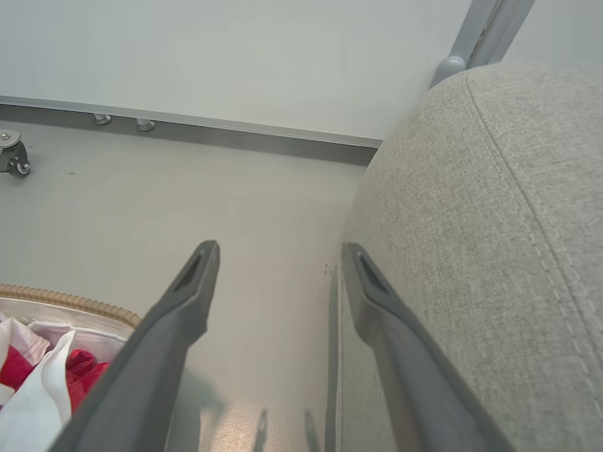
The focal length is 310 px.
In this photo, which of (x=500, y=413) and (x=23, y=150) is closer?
(x=500, y=413)

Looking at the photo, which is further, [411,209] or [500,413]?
[411,209]

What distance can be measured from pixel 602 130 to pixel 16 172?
0.768 m

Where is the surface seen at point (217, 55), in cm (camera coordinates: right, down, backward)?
(-13.7, -27.7, -48.5)

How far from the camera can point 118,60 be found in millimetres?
495

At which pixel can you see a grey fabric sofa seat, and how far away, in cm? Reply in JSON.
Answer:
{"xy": [526, 219], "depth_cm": 14.6}

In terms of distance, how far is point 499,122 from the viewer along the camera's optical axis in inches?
7.38

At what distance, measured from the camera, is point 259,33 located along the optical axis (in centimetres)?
45.7

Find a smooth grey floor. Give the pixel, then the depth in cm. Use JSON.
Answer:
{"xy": [74, 207], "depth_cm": 50.6}

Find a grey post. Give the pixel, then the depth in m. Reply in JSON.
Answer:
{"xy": [482, 31], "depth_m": 0.446}

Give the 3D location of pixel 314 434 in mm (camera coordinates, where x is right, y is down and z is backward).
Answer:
(14, 238, -353)

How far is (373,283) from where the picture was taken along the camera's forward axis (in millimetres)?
92

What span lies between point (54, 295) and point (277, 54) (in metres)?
0.444

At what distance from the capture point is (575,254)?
12.8 centimetres

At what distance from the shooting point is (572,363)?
0.360 feet

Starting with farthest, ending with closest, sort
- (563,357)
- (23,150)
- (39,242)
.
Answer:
(23,150) > (39,242) > (563,357)

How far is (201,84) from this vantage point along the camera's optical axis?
524 mm

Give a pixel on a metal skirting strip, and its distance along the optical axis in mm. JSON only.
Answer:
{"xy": [257, 129], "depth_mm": 588}

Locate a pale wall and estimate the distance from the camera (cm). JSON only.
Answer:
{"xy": [213, 56], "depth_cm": 48.7}

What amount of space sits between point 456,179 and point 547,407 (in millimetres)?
115

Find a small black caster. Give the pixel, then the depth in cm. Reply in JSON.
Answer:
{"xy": [13, 163], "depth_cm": 49.7}

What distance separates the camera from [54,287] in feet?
1.360

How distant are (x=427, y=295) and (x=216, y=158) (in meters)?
0.544
